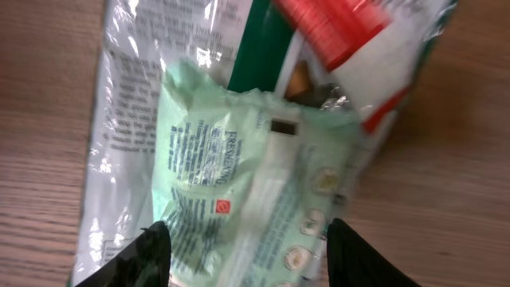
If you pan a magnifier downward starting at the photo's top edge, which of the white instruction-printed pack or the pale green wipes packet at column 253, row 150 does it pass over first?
The white instruction-printed pack
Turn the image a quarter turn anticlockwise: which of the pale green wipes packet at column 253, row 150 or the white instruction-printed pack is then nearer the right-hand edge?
The pale green wipes packet
